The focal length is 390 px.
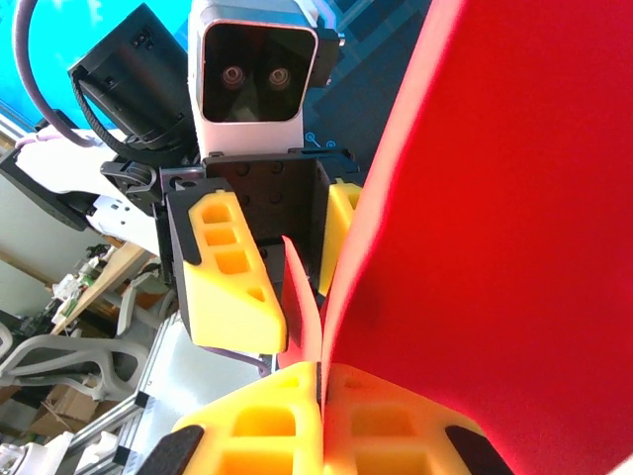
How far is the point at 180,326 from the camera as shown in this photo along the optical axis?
3.122 ft

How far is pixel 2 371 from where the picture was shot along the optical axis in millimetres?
1662

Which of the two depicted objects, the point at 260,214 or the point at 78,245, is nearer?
the point at 260,214

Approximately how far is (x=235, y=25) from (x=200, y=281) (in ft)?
0.29

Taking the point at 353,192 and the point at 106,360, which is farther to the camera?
the point at 106,360

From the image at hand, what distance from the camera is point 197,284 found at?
0.412 feet

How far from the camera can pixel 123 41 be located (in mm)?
193

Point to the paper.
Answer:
(514, 198)

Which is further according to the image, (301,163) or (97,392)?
(97,392)

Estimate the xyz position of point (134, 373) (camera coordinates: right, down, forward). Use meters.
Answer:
(-0.886, 0.636, 1.850)

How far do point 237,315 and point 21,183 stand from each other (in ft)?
1.39

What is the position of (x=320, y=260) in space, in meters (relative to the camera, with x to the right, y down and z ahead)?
(0.001, 0.009, 0.191)

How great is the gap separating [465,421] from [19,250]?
10.515ft

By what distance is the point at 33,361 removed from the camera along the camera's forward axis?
67.61 inches

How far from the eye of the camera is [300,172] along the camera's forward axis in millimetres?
186

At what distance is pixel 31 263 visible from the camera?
260.2 centimetres

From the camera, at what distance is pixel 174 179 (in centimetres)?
17.0

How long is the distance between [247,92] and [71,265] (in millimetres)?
3062
